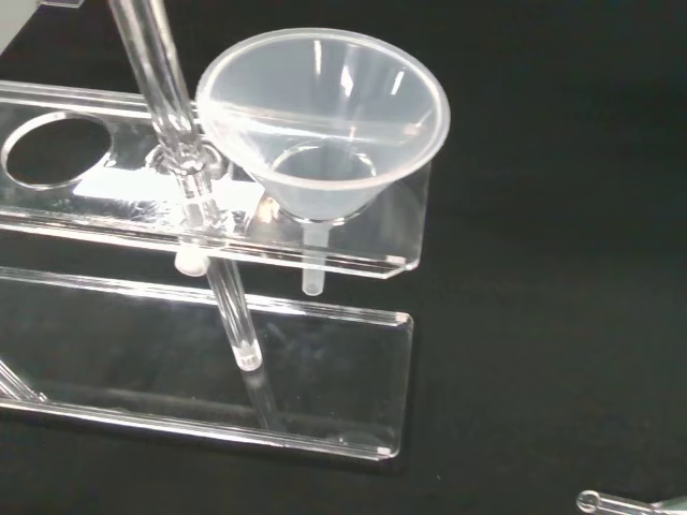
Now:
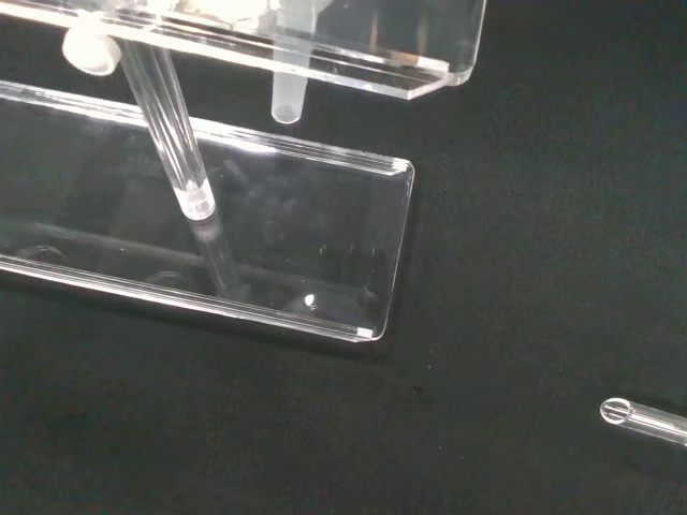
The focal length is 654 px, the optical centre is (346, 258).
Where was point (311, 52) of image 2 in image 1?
[326, 257]
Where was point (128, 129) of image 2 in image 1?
[196, 306]
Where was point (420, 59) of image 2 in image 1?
[388, 257]
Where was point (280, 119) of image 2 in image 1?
[308, 292]
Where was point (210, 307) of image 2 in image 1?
[261, 439]
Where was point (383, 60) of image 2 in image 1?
[367, 259]
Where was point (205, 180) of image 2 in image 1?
[255, 340]
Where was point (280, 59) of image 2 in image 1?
[307, 262]
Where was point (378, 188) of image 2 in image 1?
[386, 336]
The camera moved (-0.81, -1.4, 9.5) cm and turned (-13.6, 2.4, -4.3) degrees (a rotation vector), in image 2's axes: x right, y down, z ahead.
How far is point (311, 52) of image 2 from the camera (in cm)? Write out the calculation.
Same point in image 1: (326, 257)
Lens distortion: small
Without the rotation = (326, 257) rotated by (13.6, -2.4, 4.3) degrees = (304, 96)
Disparity in y = 96 − 52 = 44 px
Pixels from centre = 96 − 258 = -162 px
Depth = (focal length × move down − pixels from centre × move ahead) ÷ disparity = (654 × (-1.4) − (-162) × 9.5) ÷ 44 = (-915.6 − (-1539)) ÷ 44 = 623.4 ÷ 44 = 14.2 cm
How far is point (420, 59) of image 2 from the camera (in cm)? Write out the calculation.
Same point in image 1: (388, 257)
Lens distortion: small
Without the rotation = (388, 257) rotated by (13.6, -2.4, 4.3) degrees = (367, 101)
Disparity in x = 367 − 420 = -53 px
Pixels from centre = 367 − 346 = 21 px
Depth = (focal length × move right − pixels from centre × move ahead) ÷ disparity = (654 × (-0.81) − 21 × 9.5) ÷ (-53) = (-529.74 − 199.5) ÷ (-53) = -729.24 ÷ (-53) = 13.8 cm
